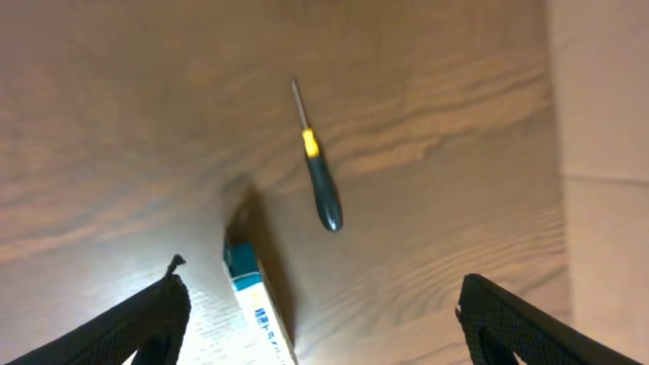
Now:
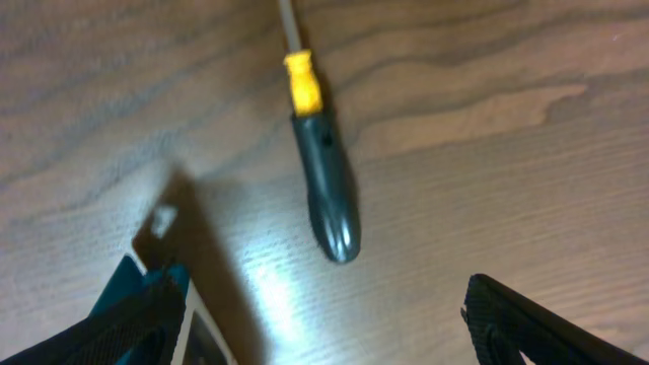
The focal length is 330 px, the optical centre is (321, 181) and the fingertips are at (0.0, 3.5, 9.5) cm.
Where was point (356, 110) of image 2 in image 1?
[334, 154]
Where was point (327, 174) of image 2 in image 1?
[324, 184]
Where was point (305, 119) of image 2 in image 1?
[312, 160]
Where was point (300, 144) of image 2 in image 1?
[311, 171]
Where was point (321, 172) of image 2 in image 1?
[321, 183]
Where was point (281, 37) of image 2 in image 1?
[299, 122]
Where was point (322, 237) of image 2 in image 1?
[324, 218]
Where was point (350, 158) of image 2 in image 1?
[333, 177]
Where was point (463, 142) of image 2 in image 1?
[387, 168]
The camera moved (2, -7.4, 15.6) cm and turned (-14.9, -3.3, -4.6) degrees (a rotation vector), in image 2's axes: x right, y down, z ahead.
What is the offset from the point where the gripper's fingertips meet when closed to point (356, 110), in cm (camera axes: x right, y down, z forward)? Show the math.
Same point in image 1: (334, 154)
Lens distortion: small
Without the rotation = (334, 154) rotated by (14.9, 3.3, 4.6) degrees = (360, 65)
Disparity in y = 65 − 110 = -45 px
Pixels from centre = 65 − 181 = -116 px
Depth = (focal length × move down − pixels from centre × move ahead) / disparity = (330 × (-7.4) − (-116) × 15.6) / (-45) = (-2442 − (-1809.6)) / (-45) = -632.4 / (-45) = 14.1 cm
Right of the camera = (x − centre x) × depth / focal length = (356 − 321) × 14.1 / 330 = 1.5 cm
Down from the camera = (y − centre y) × depth / focal length = (110 − 181) × 14.1 / 330 = -3.0 cm
Offset = (right, down, depth) − fingertips = (1.5, -3.0, 14.1) − (0.0, 3.5, 9.5) = (1.5, -6.5, 4.6) cm
Between the fingers? no
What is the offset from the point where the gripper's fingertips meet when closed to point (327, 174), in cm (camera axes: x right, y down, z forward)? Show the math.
Same point in image 1: (324, 184)
Lens distortion: small
Without the rotation = (324, 184) rotated by (14.9, 3.3, 4.6) degrees = (347, 97)
Disparity in y = 97 − 174 = -77 px
Pixels from centre = 97 − 181 = -84 px
Depth = (focal length × move down − pixels from centre × move ahead) / disparity = (330 × (-7.4) − (-84) × 15.6) / (-77) = (-2442 − (-1310.4)) / (-77) = -1131.6 / (-77) = 14.7 cm
Right of the camera = (x − centre x) × depth / focal length = (327 − 321) × 14.7 / 330 = 0.3 cm
Down from the camera = (y − centre y) × depth / focal length = (174 − 181) × 14.7 / 330 = -0.3 cm
Offset = (right, down, depth) − fingertips = (0.3, -0.3, 14.7) − (0.0, 3.5, 9.5) = (0.3, -3.8, 5.2) cm
Between the fingers? no
